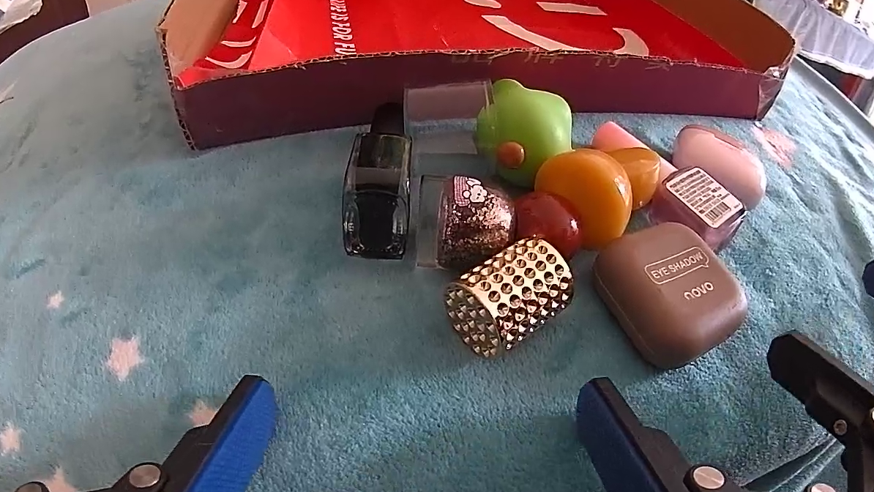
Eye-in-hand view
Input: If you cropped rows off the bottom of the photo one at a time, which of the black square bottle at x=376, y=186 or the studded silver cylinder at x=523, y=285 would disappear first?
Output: the studded silver cylinder
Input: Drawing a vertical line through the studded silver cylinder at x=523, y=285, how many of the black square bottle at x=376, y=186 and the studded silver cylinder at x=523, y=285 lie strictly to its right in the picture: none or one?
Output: none
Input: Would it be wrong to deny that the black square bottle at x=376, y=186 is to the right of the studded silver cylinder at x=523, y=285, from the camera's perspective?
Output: no
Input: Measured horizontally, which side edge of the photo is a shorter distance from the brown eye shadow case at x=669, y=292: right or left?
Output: right
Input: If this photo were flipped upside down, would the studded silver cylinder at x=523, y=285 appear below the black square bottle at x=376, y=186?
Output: no
